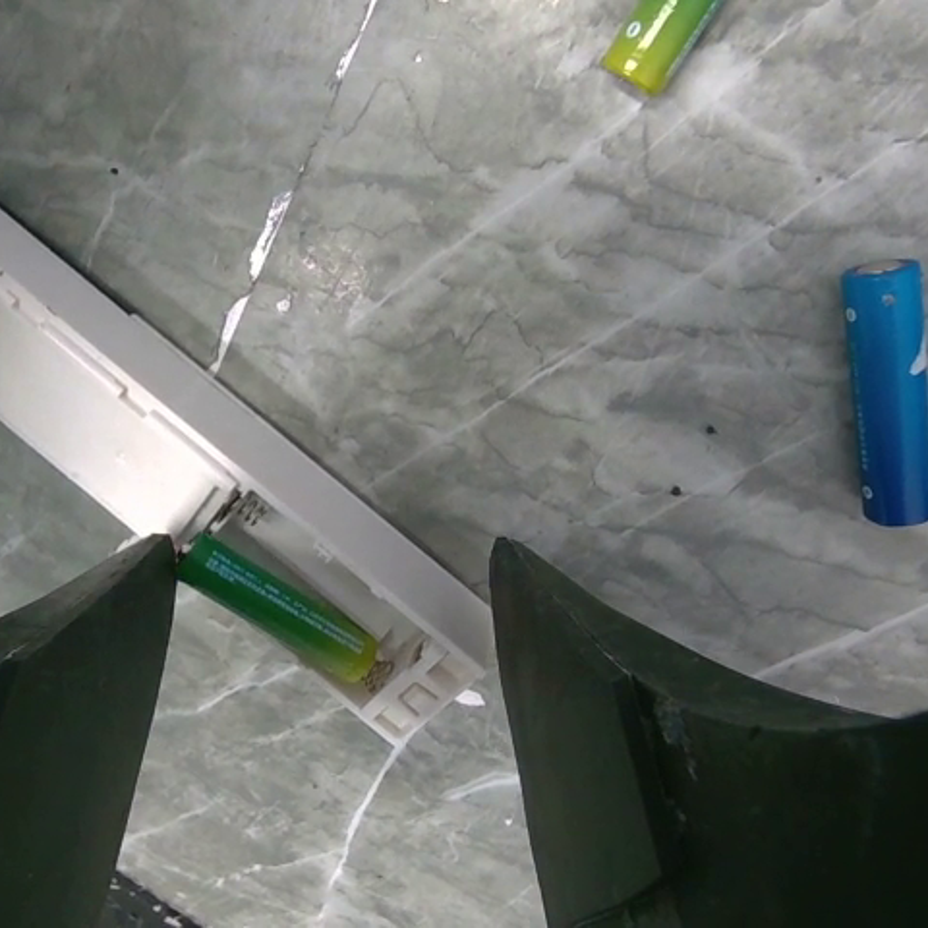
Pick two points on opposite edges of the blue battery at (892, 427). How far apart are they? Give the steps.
Actual span ~ 4.4 cm
Edges: (881, 263), (899, 527)
Span in pixels = sqrt((899 - 881)**2 + (527 - 263)**2) = 265 px
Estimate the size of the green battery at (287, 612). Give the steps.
Actual span ~ 4.3 cm
Edges: (190, 549), (373, 668)
Span in pixels = sqrt((373 - 190)**2 + (668 - 549)**2) = 218 px
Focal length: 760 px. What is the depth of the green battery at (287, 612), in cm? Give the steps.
Depth = focal length * actual span / span in pixels = 760 * 4.3 / 218 = 15.0 cm
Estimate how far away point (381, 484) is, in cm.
16.0
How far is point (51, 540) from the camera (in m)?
0.194
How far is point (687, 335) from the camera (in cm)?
13.2
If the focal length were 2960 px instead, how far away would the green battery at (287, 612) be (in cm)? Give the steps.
Depth = focal length * actual span / span in pixels = 2960 * 4.3 / 218 = 58.4 cm
